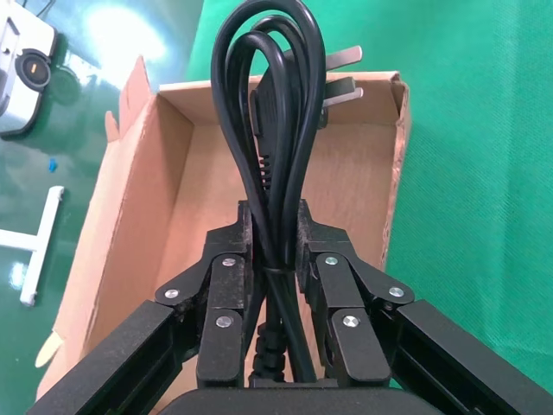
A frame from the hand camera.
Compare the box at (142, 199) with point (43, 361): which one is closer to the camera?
The box at (142, 199).
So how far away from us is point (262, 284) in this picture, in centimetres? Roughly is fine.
15 centimetres.
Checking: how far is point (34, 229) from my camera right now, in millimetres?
1582 millimetres.
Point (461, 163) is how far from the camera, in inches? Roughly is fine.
9 inches.
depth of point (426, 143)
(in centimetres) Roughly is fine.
24 centimetres.
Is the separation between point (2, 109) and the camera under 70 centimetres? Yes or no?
No.
